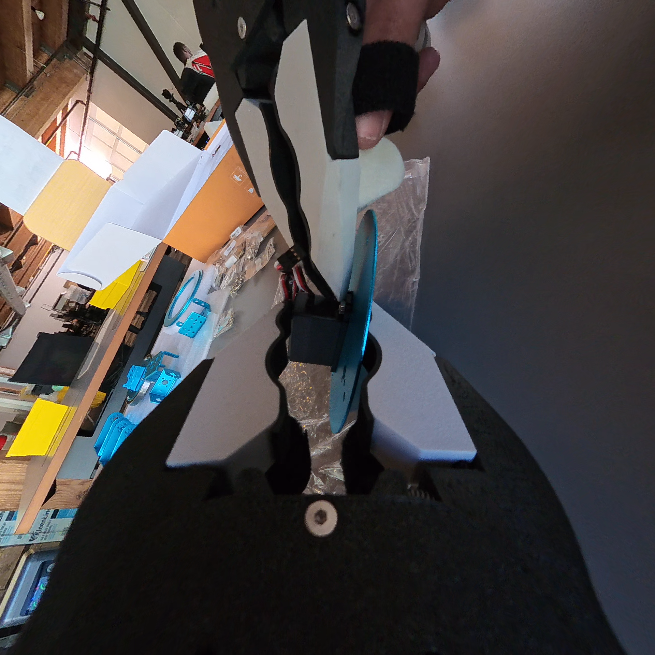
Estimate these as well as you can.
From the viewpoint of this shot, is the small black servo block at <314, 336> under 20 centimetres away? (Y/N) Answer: Y
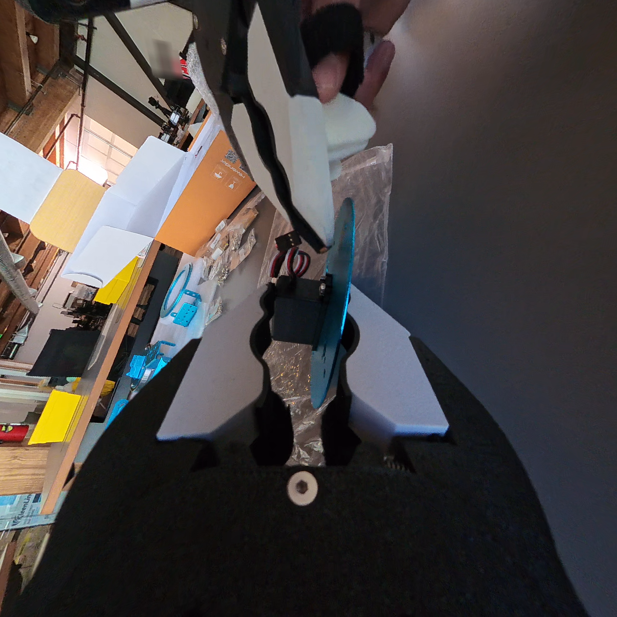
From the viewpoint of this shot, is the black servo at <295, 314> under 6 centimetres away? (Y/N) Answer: N
